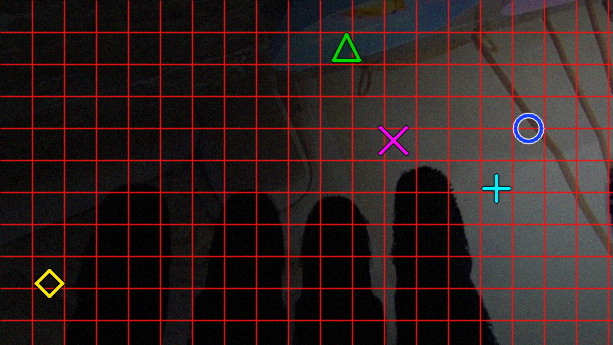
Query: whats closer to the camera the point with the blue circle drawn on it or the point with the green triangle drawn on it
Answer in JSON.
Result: {"value": "point with the green triangle drawn on it"}
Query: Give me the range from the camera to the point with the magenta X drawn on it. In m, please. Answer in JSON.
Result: {"value_m": 0.653}
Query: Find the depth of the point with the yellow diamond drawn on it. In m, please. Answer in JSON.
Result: {"value_m": 0.516}
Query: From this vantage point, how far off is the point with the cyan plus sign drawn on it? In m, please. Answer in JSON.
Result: {"value_m": 0.665}
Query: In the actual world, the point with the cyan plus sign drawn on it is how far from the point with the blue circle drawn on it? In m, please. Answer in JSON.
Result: {"value_m": 0.095}
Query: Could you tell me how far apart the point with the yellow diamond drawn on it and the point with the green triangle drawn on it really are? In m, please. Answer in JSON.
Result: {"value_m": 0.364}
